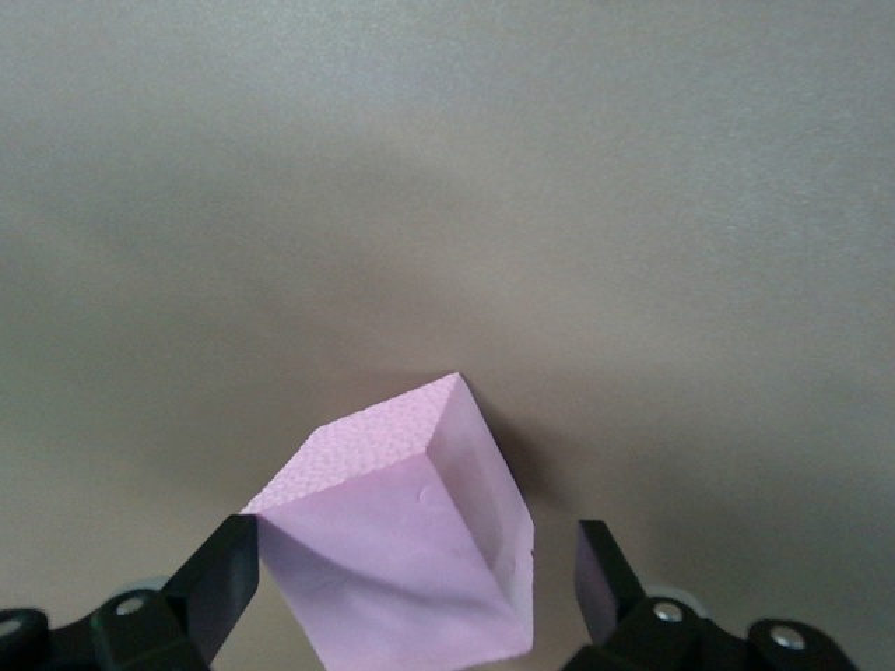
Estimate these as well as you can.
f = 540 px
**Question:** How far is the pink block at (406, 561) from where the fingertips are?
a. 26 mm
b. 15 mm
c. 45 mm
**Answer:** a. 26 mm

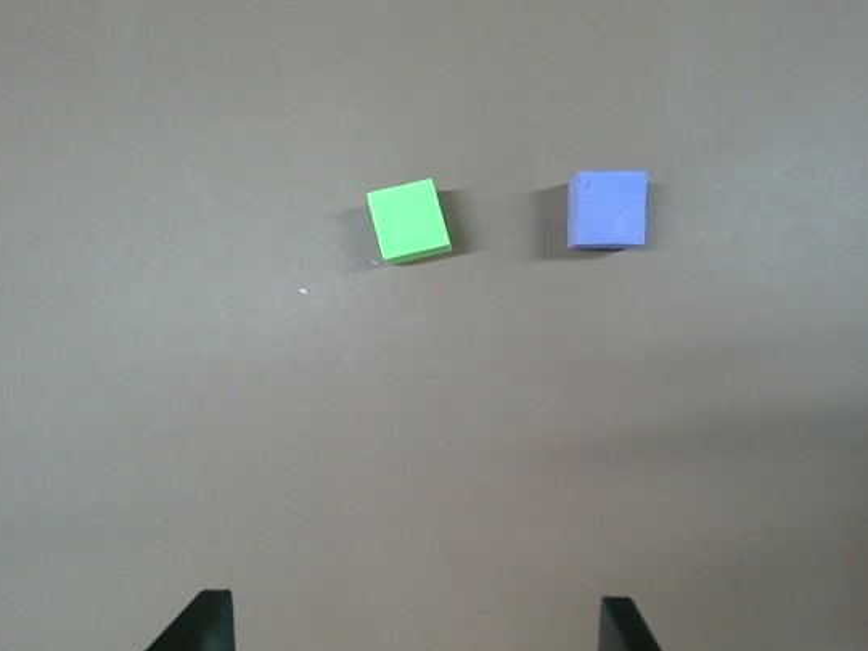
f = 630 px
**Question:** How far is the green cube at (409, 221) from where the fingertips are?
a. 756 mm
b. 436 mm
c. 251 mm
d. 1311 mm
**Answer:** b. 436 mm

